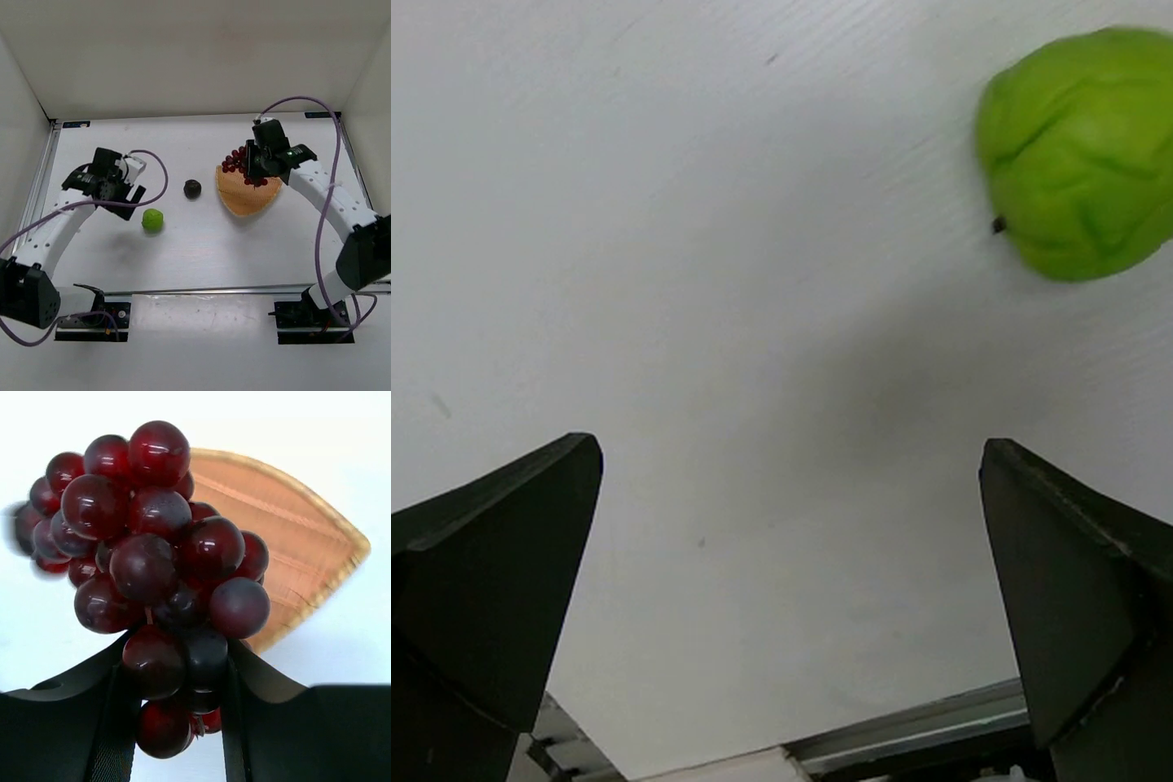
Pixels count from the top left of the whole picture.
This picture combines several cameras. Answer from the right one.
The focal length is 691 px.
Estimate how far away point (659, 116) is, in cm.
25.4
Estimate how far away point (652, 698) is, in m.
0.386
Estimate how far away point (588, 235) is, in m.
0.279
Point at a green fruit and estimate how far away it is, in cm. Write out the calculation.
Position in the image: (1105, 149)
Edges: (1078, 36), (1141, 260)
Span in the image = √((1141 − 1078)² + (260 − 36)²) = 233 px
True span ≈ 6.4 cm
Depth = focal length × true span ÷ span in the image = 691 × 6.4 ÷ 233 = 19.0 cm
